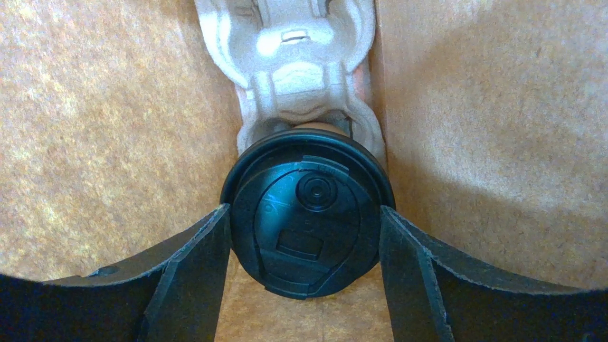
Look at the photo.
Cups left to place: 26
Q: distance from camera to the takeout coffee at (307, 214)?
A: About 13.6 cm
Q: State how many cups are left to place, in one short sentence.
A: There are 26 cups left to place.
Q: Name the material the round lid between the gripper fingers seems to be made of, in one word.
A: Plastic
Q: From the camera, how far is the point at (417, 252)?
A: About 9.0 cm
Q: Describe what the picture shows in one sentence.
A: Two dark gripper fingers hold a cup with a round black lid, seen from above, beside a pale grey molded carrier on a brown speckled surface.
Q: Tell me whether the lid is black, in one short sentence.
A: Yes, the lid is black.
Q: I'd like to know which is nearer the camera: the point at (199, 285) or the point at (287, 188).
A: The point at (199, 285)
